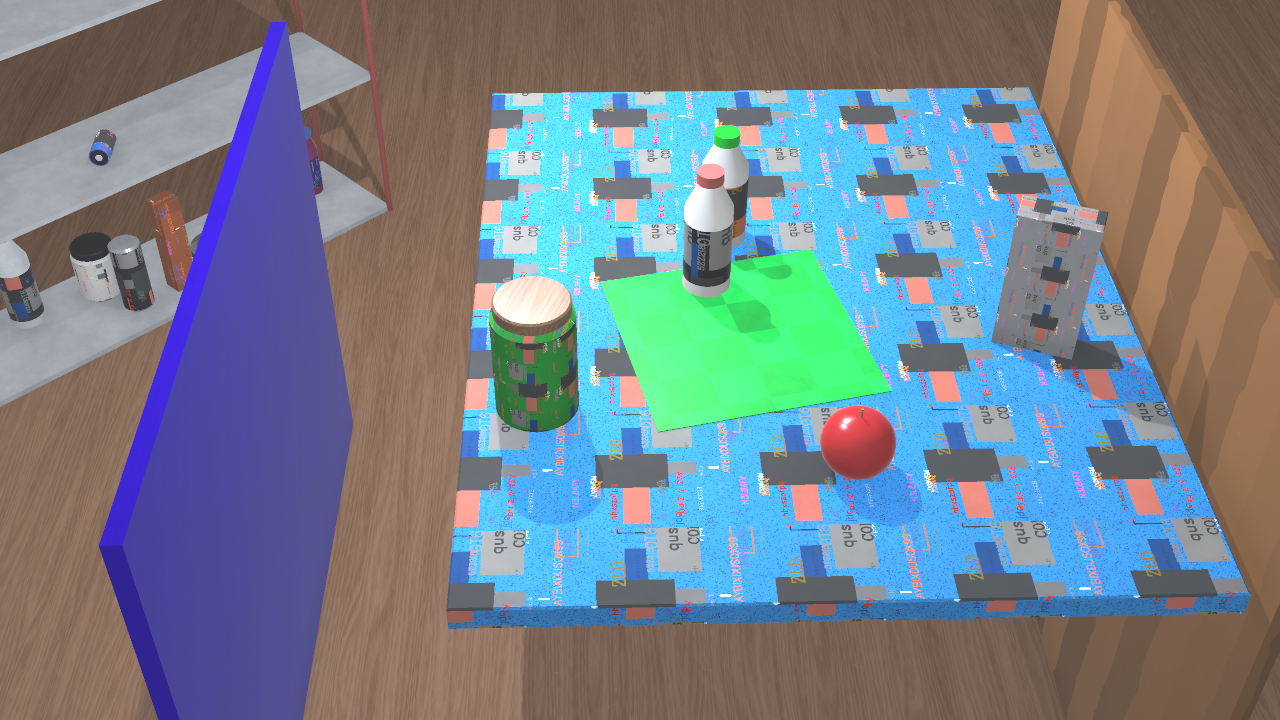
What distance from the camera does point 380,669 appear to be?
81.34 inches

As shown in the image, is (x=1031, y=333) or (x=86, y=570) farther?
(x=86, y=570)

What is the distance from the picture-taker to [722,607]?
1360 mm

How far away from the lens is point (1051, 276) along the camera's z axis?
61.40 inches

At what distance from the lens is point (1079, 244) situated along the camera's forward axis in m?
1.524

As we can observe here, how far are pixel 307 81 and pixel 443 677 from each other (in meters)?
1.170

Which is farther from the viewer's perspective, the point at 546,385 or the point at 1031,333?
the point at 1031,333

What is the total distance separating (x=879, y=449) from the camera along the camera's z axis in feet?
4.713

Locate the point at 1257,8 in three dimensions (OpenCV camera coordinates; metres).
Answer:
(1.453, -0.827, 3.530)

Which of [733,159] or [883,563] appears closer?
[883,563]

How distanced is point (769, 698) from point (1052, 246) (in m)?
0.797

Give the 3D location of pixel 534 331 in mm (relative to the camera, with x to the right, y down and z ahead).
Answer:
(-101, -27, 1438)

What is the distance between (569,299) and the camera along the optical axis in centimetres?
146.3

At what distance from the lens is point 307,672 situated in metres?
2.039

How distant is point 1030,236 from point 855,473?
1.044 ft

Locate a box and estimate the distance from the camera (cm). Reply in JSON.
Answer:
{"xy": [1048, 276], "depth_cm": 156.1}

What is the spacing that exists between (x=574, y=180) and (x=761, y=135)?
0.262 meters

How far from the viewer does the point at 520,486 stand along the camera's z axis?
4.822 ft
